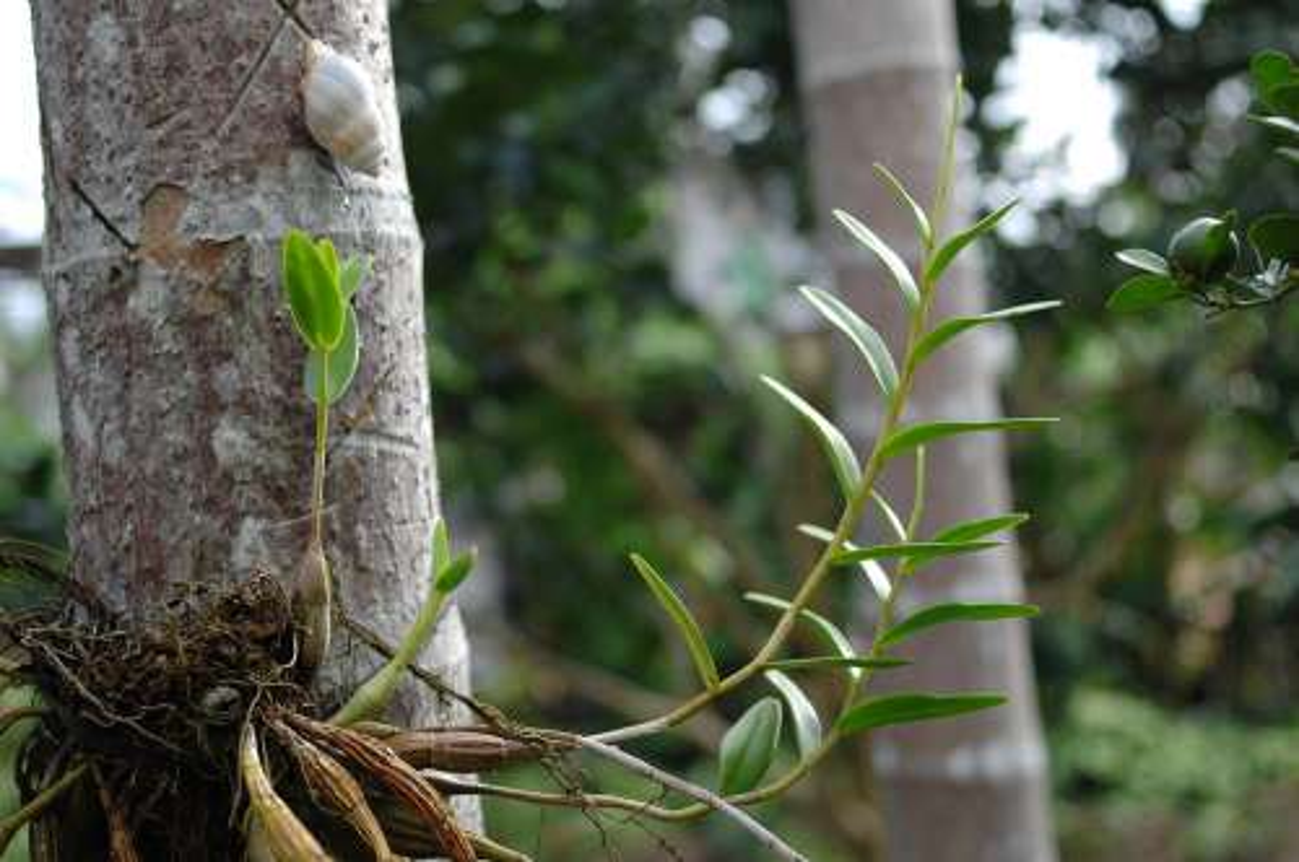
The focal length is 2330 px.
Q1. From where this photo was taken, how far away is the green stem at pixel <320, 455>? Reply in plain English.
A1. The green stem at pixel <320, 455> sits 67.2 cm from the camera.

Q2. What depth would a depth sensor at the camera report for the plant stem at pixel <824, 554>? Reply in plain English.
A2. The distance between the lens and the plant stem at pixel <824, 554> is 70.5 cm.

Q3. What's the range from the camera to pixel <378, 585>? Reply in plain English.
A3. Pixel <378, 585> is at a depth of 71.0 cm.

Q4. What's the camera depth reading for the green leaf at pixel <954, 429>? Reply in plain English.
A4. The range from the camera to the green leaf at pixel <954, 429> is 69.4 cm.

